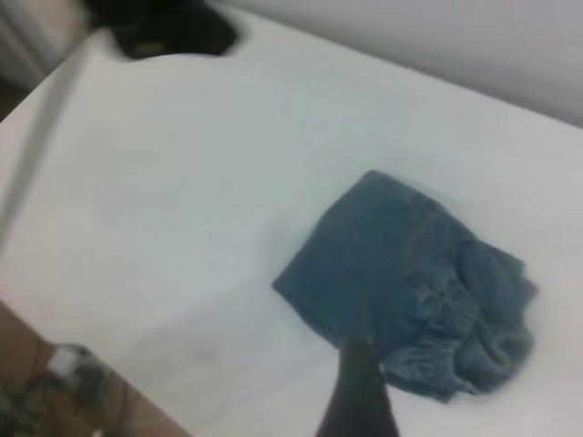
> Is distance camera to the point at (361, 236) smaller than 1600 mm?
yes
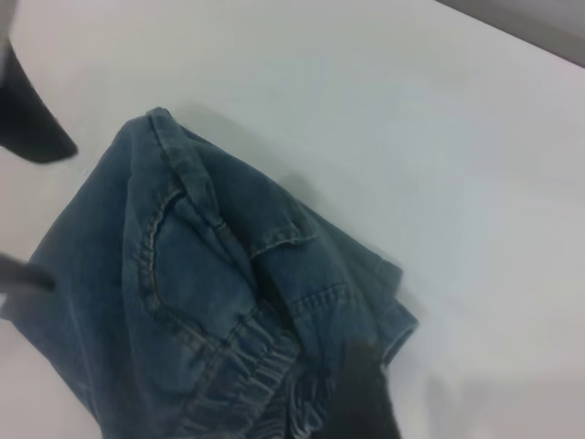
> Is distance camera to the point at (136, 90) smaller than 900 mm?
yes
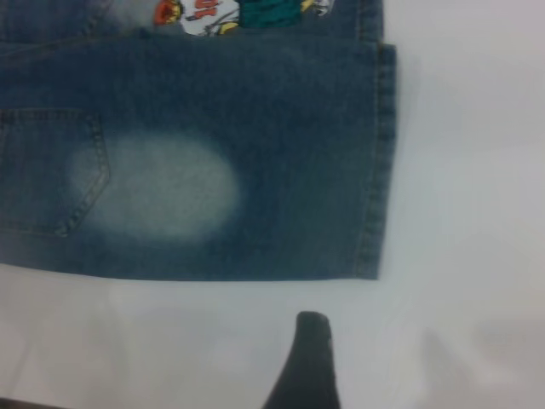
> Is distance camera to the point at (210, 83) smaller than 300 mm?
no
